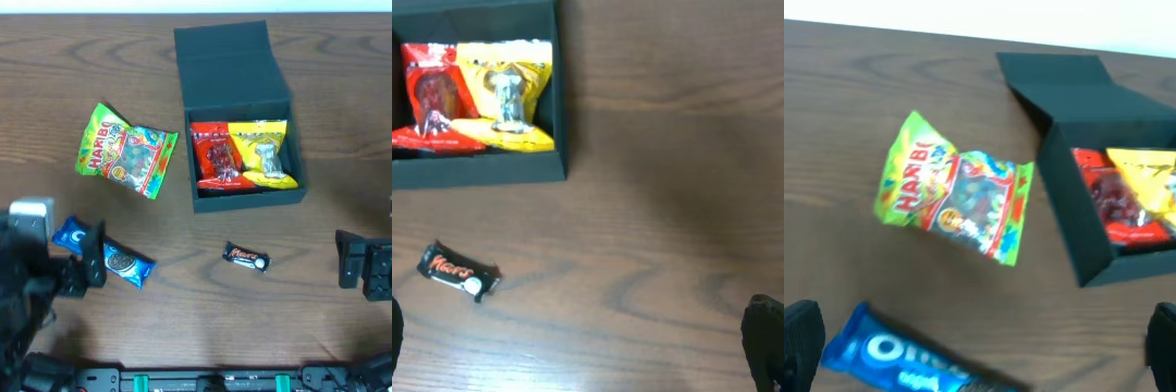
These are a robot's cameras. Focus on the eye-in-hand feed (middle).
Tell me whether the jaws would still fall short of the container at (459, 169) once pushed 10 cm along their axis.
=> Yep
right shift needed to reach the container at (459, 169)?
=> Nope
